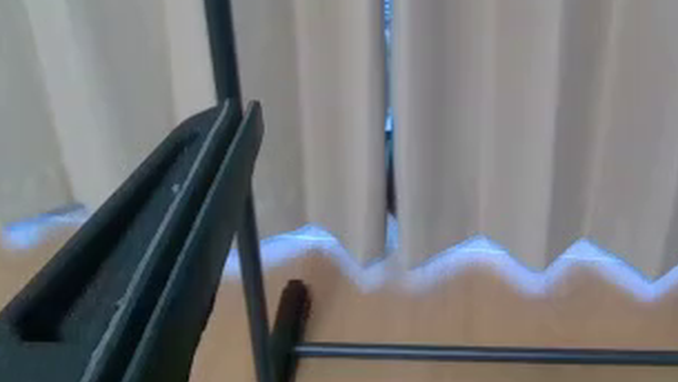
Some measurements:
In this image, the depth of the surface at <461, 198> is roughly 1.073 m.
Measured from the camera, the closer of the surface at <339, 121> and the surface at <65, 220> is the surface at <339, 121>.
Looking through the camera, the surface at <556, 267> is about 1.103 m away.
